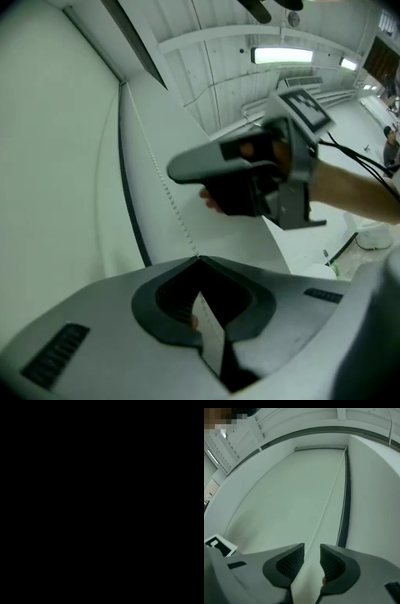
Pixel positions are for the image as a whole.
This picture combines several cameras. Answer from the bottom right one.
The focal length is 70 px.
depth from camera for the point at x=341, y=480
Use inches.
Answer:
14.0
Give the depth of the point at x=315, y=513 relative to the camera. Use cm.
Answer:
29.2
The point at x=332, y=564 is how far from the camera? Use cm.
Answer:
5.7
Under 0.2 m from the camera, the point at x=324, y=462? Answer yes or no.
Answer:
No.
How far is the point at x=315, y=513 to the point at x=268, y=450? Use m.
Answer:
0.757
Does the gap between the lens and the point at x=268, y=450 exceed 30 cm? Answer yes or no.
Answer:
Yes.
